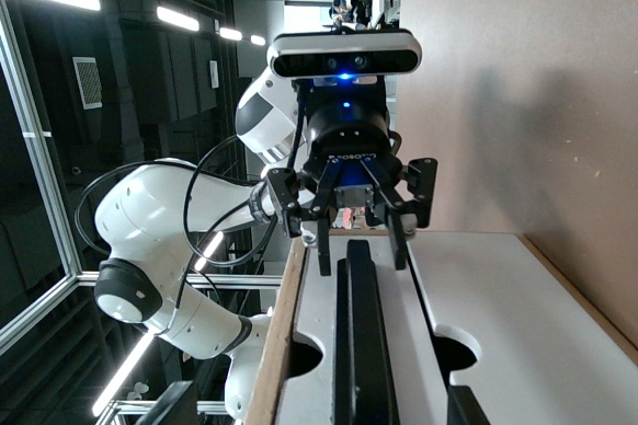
**Is the tool tip left of the handle at (362, 356)? (Y/N)**
Y

**For alignment with the handle at (362, 356), how much vertical motion in the tool frame does the gripper need? Give it in metres.**
To line the gripper up with the handle at (362, 356) in its own frame, it must move 0.014 m up.

**Give the depth of the handle at (362, 356) relative to the camera. Give it in metres.**
The estimated depth of the handle at (362, 356) from the camera is 0.164 m.

